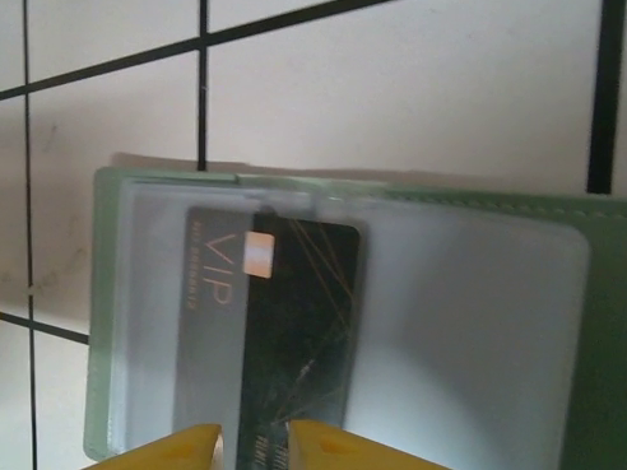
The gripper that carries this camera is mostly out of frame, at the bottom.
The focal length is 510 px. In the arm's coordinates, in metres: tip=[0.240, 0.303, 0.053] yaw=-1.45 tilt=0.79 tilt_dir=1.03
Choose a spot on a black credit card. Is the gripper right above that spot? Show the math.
Black credit card: pixel (283, 335)
Where the gripper would land: (342, 406)
Gap right in the picture: about -0.015 m
Gap up in the picture: about 0.016 m
Picture right, in the arm's axes = (cos(yaw), sin(yaw)) = (cos(-1.45), sin(-1.45)) = (0.121, -0.993)
Picture up, in the arm's axes = (-sin(yaw), cos(yaw)) = (0.993, 0.121)
Move = gap right * picture right + gap up * picture up = -0.015 * (0.121, -0.993) + 0.016 * (0.993, 0.121) = (0.014, 0.017) m
Target = tip + move = (0.240, 0.303) + (0.014, 0.017) = (0.254, 0.320) m
Length of the move = sqrt(0.014^2 + 0.017^2) = 0.022 m
Lined up (within 0.02 m)? 0.022 >= 0.02, so no
